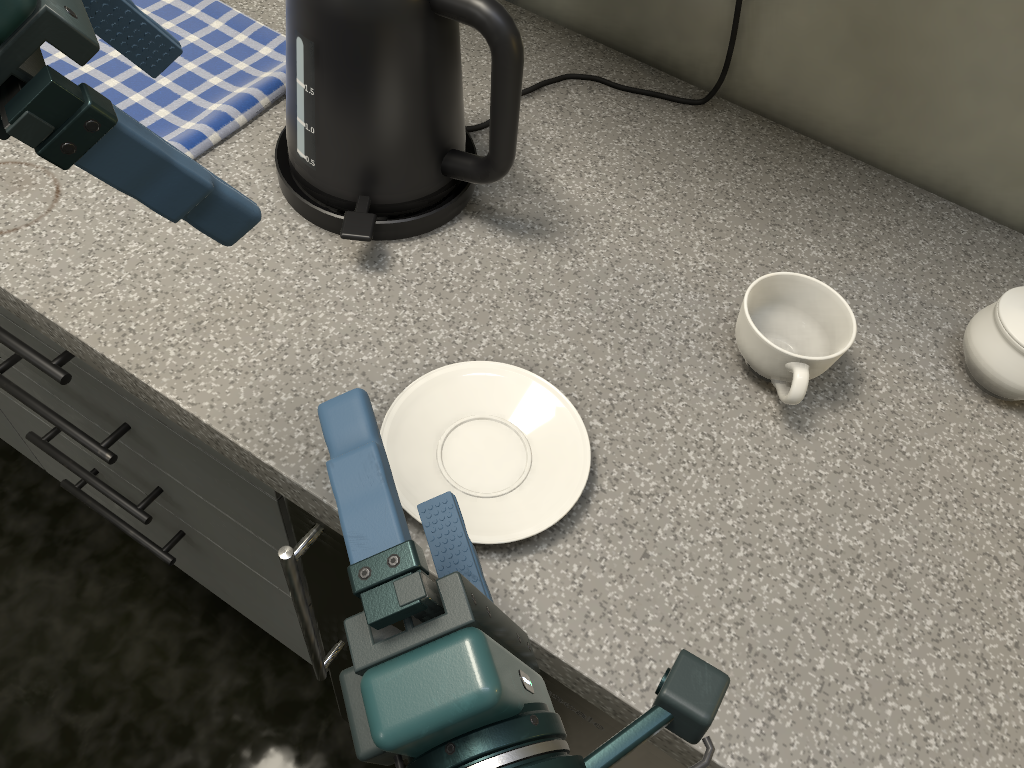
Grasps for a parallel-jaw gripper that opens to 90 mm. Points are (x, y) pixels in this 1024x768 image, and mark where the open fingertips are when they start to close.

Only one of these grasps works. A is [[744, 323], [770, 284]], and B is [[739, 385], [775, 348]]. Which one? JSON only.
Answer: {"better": "B", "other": "finger_hits_object"}

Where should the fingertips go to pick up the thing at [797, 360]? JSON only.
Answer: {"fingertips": [[721, 321], [808, 398]]}

